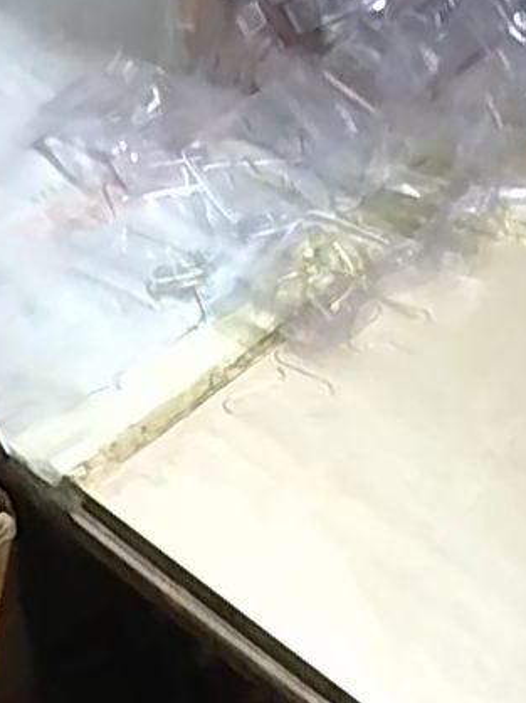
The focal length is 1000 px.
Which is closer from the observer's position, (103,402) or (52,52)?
(103,402)

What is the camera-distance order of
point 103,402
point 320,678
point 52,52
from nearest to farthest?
point 320,678, point 103,402, point 52,52

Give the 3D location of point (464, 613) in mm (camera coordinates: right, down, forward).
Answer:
(89, 115, 433)

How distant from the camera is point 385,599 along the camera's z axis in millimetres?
439

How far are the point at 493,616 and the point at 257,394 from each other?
0.549 ft

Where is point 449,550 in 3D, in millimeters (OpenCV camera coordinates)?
(87, 93, 459)

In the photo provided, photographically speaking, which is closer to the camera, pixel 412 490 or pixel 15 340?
pixel 412 490

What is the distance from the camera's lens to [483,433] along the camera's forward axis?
51.3cm

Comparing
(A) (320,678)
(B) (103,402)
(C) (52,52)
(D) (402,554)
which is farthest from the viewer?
(C) (52,52)

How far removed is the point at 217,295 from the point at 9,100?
0.863ft

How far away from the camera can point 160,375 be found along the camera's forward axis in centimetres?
52.9

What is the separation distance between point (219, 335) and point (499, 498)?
178 mm

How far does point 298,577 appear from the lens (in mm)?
448

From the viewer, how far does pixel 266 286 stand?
22.76 inches

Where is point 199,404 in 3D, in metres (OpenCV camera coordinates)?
(-0.033, 0.028, 0.518)

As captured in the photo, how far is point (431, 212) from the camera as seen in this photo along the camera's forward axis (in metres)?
0.645

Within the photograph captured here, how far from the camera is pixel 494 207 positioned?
646 mm

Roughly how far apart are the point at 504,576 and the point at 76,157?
383 millimetres

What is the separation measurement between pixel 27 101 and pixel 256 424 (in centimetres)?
34.9

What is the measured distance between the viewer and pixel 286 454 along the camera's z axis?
1.629 ft

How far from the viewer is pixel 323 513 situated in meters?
0.473

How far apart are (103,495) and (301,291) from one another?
0.579ft

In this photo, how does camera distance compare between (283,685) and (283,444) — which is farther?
(283,444)
